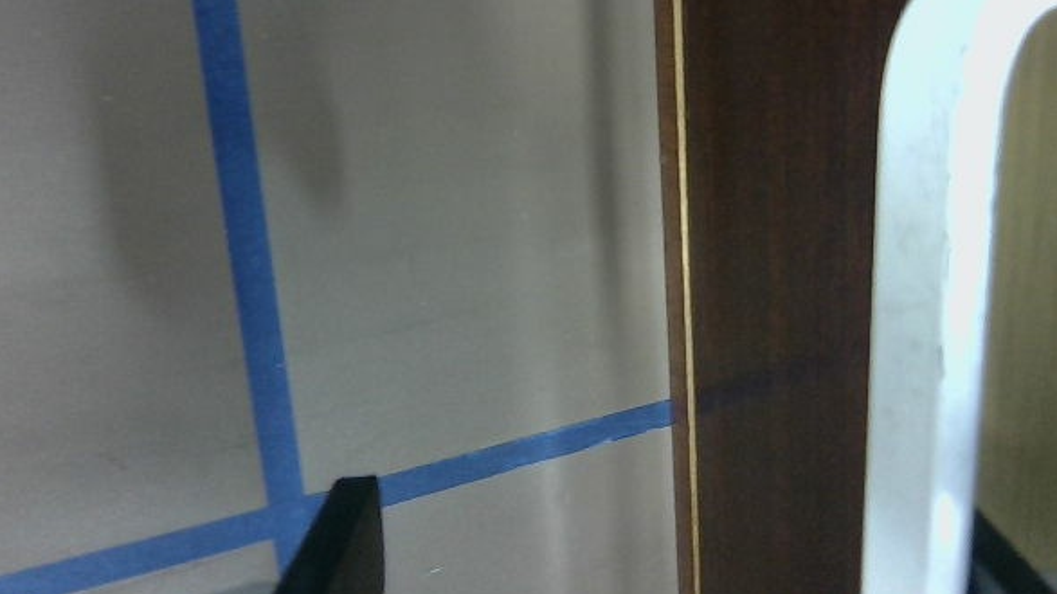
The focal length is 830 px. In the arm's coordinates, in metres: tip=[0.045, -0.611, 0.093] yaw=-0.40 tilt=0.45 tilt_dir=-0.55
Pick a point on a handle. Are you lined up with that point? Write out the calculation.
Handle: pixel (931, 294)
Spot straight below the gripper: (466, 335)
Gap right in the picture ≈ 0.033 m
Gap up in the picture ≈ 0.044 m
Picture right, in the arm's axes = (cos(yaw), sin(yaw)) = (cos(-0.40), sin(-0.40)) = (0.921, -0.389)
Picture up, in the arm's axes = (-sin(yaw), cos(yaw)) = (0.389, 0.921)
Move = gap right × picture right + gap up × picture up = 0.033 × (0.921, -0.389) + 0.044 × (0.389, 0.921) = (0.048, 0.028) m
New position = tip + move = (0.045, -0.611) + (0.048, 0.028) = (0.093, -0.583) m
Length of the move = √(0.048² + 0.028²) = 0.056 m
Lined up (within 0.02 m)? 0.056 ≥ 0.02, so no
